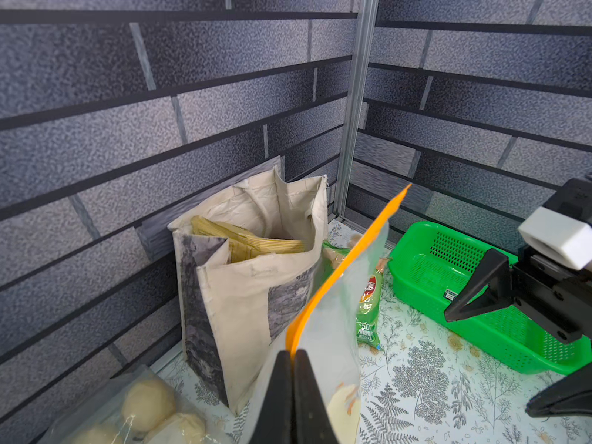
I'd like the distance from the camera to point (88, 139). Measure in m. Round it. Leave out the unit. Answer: 0.31
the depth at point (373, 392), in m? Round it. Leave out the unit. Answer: 0.50
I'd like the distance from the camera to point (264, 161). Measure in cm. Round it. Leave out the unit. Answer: 58
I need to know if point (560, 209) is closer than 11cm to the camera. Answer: No
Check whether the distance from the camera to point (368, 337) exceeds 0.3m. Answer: Yes
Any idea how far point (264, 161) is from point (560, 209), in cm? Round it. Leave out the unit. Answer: 49
